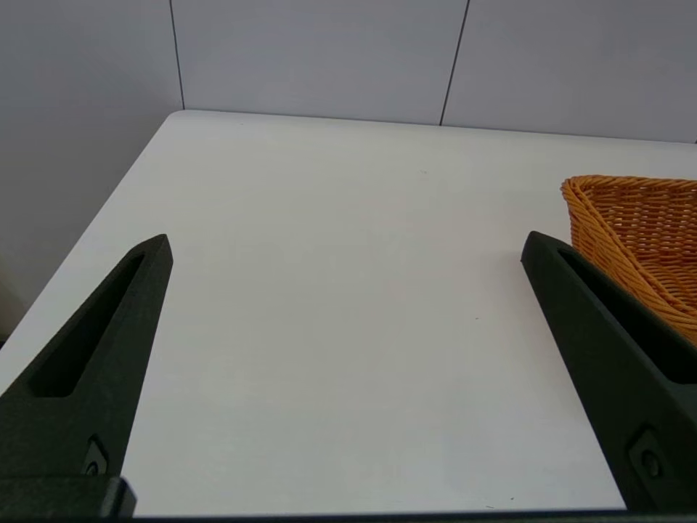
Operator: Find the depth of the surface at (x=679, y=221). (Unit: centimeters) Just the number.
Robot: 47.4
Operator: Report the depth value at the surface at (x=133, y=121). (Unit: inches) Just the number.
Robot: 27.6
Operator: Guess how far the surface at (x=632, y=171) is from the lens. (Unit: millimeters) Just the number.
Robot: 674
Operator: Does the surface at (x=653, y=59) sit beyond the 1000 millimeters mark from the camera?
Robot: no
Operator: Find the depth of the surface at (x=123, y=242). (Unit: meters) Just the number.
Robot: 0.440
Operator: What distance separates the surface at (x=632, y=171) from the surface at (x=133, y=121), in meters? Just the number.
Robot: 0.731
